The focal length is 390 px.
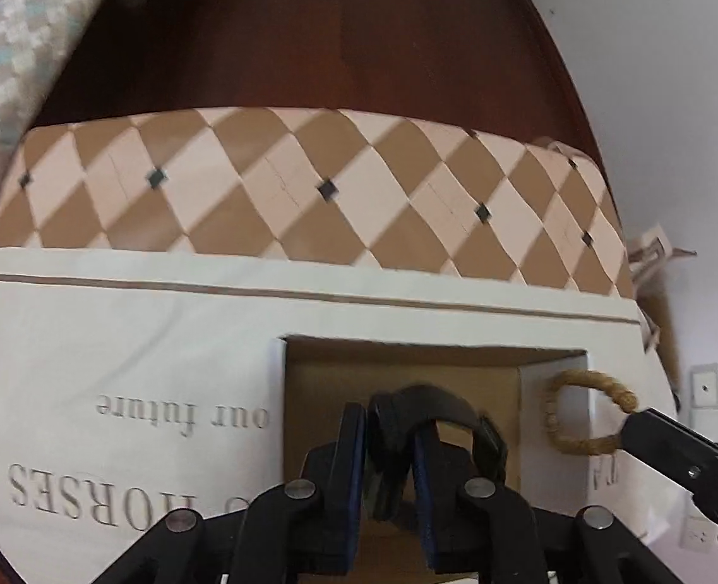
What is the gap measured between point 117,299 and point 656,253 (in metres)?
0.75

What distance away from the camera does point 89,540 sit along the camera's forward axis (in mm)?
162

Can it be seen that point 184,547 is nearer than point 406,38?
Yes

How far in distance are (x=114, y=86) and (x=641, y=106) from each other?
132.5 cm

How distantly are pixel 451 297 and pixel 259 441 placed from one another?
0.16 m

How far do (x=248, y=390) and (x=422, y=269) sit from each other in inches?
5.43

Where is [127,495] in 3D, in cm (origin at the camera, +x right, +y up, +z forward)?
(-14.2, -11.9, 17.9)

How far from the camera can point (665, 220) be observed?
0.70 meters

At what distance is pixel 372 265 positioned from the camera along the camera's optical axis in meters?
0.25

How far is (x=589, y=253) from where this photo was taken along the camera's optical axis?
1.016ft

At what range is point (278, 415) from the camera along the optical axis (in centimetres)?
21.5

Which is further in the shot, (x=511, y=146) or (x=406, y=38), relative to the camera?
(x=406, y=38)

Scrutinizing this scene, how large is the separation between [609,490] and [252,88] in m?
0.95

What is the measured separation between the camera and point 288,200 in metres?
0.25

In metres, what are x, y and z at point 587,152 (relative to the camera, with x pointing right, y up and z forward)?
(0.667, 0.426, 0.950)

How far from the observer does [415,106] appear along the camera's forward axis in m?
0.88

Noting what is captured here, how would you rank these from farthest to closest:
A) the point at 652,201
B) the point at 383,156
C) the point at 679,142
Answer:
1. the point at 652,201
2. the point at 679,142
3. the point at 383,156

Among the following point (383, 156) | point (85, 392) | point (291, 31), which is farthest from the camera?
point (291, 31)

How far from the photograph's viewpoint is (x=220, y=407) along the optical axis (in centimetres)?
20.8

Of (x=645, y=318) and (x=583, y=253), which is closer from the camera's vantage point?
(x=583, y=253)

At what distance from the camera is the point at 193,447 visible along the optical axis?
0.650 feet

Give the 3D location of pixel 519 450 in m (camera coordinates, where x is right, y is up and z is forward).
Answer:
(0.114, -0.112, 0.243)

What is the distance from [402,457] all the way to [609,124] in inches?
45.47
